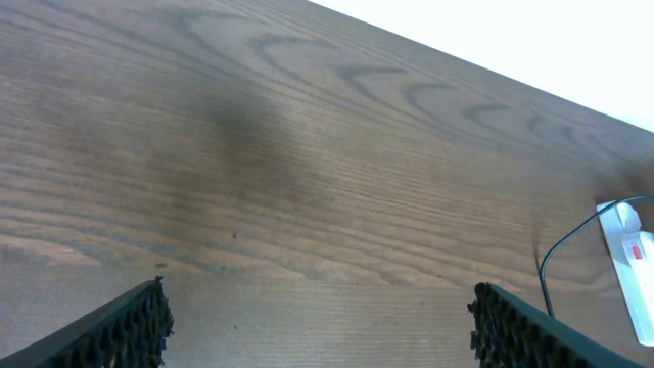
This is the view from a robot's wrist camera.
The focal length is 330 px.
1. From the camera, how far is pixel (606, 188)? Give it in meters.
0.568 meters
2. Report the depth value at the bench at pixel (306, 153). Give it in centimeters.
35.2 centimeters
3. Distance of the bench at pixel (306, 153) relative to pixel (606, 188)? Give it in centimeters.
54.9 centimeters
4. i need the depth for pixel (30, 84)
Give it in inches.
10.6 inches
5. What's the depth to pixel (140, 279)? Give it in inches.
10.0 inches
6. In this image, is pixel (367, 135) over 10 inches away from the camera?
yep
